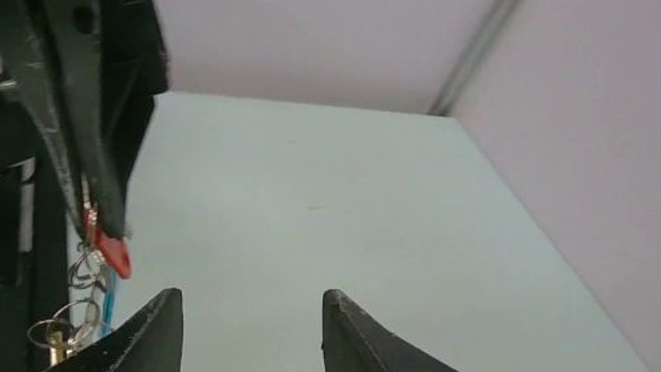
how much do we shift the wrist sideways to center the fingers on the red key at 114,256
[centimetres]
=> 5 cm left
